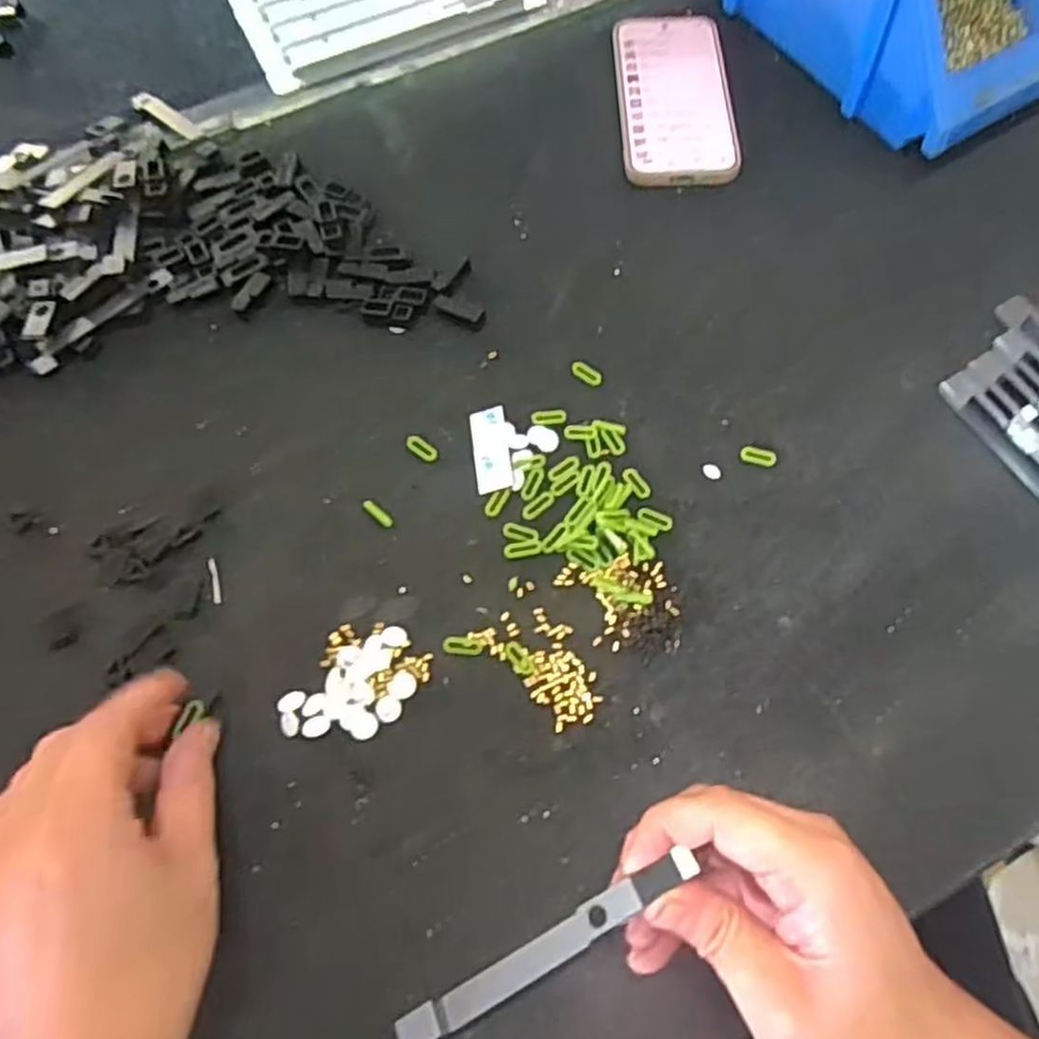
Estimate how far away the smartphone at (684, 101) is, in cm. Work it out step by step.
Opposite edges: (678, 15), (678, 187)
Real size parallel to the image plane ≈ 12.4 cm
Size in the image = 187 - 15 = 172 px
Focal length ≈ 750 px
Depth = focal length * real size / size in the image = 750 * 12.4 / 172 = 54.1 cm
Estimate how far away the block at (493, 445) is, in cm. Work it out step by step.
Opposite edges: (489, 408), (499, 491)
Real size parallel to the image plane ≈ 4.7 cm
Size in the image = sqrt((499 - 489)^2 + (491 - 408)^2) = 84 px
Depth = focal length * real size / size in the image = 750 * 4.7 / 84 = 42.0 cm
